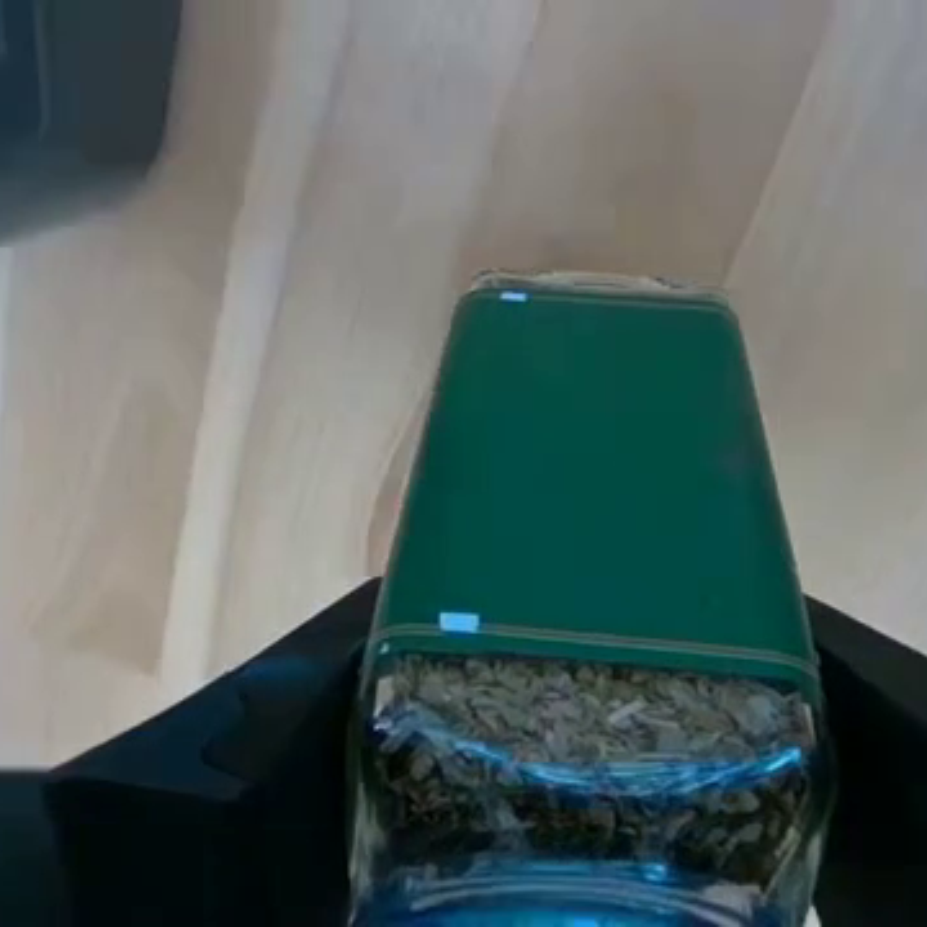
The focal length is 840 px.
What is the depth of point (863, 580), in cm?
17.1
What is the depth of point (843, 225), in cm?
14.8
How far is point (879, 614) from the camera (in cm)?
17.3
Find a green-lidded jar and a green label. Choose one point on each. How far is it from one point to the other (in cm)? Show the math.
Green-lidded jar: pixel (590, 750), depth ≈ 6.5 cm
Green label: pixel (590, 542), depth ≈ 7.8 cm
Difference in the image plane ≈ 1.5 cm
Depth difference = 7.8 − 6.5 = 1.3 cm
Total distance = √(difference in the image plane² + depth difference²) = √(1.5² + 1.3²) = 2.0 cm
